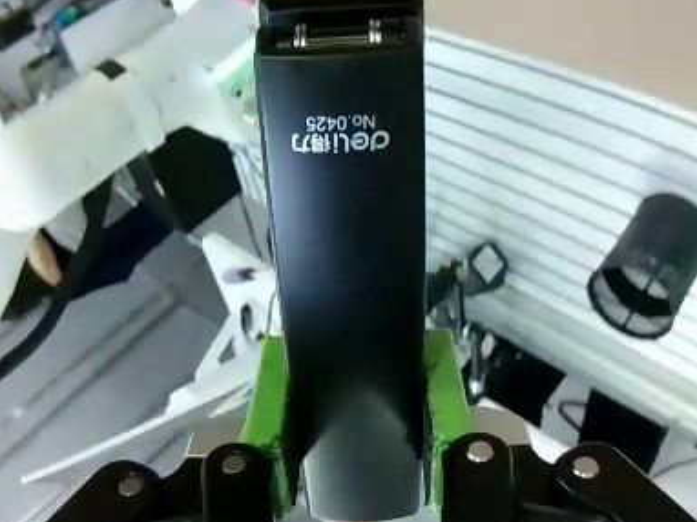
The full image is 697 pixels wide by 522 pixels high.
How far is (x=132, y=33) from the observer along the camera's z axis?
2.265 meters

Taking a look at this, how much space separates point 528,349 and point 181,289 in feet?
11.354

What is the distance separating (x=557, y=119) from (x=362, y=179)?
20.11 inches

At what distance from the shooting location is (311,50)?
10.2 centimetres

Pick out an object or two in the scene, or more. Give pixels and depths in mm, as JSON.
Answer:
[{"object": "stapler", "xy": [338, 219], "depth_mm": 113}]

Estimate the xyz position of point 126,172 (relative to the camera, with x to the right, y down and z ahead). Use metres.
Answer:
(-0.852, -0.335, 2.455)

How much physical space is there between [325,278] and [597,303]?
471 millimetres

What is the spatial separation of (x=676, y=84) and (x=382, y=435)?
0.897 feet

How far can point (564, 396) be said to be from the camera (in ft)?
2.561

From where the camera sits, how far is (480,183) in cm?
69.4

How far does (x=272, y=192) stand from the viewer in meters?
0.111

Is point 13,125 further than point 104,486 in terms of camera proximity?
Yes

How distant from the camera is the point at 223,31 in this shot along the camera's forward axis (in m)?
0.742

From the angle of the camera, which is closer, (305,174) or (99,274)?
(305,174)

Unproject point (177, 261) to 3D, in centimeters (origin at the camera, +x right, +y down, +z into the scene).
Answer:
(-103.7, 1.2, 397.9)

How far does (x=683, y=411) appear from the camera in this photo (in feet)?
2.197

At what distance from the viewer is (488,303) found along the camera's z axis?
0.813 m

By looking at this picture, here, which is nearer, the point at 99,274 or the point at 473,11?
the point at 473,11
